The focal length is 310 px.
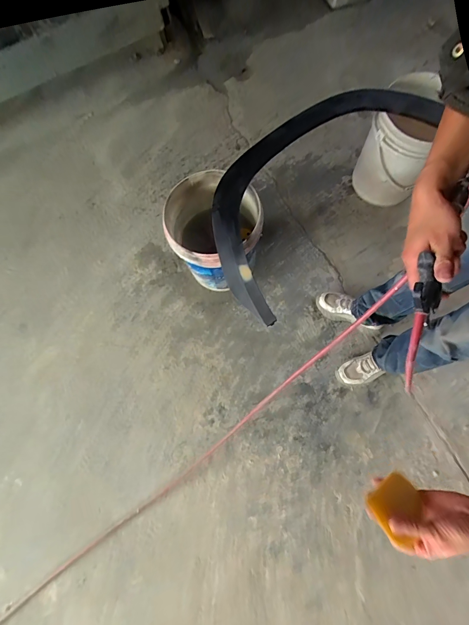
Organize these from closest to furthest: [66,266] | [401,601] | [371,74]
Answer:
[401,601]
[66,266]
[371,74]

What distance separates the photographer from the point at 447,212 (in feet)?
1.23

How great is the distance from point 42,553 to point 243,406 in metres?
0.81

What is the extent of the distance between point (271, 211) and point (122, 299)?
2.424 feet

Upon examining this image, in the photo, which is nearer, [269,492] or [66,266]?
[269,492]

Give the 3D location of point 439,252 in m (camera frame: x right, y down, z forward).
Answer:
(0.251, -0.074, 0.375)

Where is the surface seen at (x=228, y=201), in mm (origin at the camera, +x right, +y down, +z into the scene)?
(-20, -339, 934)

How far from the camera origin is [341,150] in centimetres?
136.0

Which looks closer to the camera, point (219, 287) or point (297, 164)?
point (219, 287)

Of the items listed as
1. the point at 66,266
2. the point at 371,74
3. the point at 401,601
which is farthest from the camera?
the point at 371,74

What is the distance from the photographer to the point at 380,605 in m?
0.94

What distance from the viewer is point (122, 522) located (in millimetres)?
1028

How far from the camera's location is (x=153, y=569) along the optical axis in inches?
39.26

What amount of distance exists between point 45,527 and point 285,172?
165.1 cm

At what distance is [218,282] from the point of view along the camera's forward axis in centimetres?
112.9

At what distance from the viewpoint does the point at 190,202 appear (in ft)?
3.43

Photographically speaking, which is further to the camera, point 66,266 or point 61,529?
point 66,266

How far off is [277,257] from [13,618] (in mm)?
1502

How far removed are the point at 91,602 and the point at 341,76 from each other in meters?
2.28

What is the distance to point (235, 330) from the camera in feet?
3.93

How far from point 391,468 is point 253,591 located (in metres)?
0.59

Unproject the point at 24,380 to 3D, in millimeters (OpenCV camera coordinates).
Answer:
(-769, 249, 1125)

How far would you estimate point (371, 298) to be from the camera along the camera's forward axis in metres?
1.03
